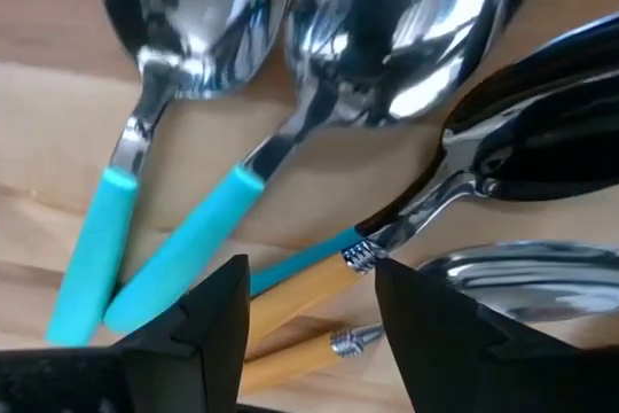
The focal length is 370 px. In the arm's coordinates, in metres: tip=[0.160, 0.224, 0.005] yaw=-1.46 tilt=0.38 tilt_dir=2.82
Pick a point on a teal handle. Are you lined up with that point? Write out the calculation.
Teal handle: at (164, 279)
Spot straight below the gripper: (327, 240)
Gap right in the picture ~ -0.054 m
Gap up in the picture ~ -0.017 m
Picture right, in the arm's axes = (cos(yaw), sin(yaw)) = (cos(-1.46), sin(-1.46)) = (0.111, -0.994)
Picture up, in the arm's axes = (-sin(yaw), cos(yaw)) = (0.994, 0.111)
Move = gap right * picture right + gap up * picture up = -0.054 * (0.111, -0.994) + (-0.017) * (0.994, 0.111) = (-0.023, 0.052) m
New position = tip + move = (0.160, 0.224) + (-0.023, 0.052) = (0.137, 0.276) m
Length of the move = sqrt((-0.023)**2 + 0.052**2) = 0.057 m
Lined up (within 0.02 m)? 0.057 >= 0.02, so no
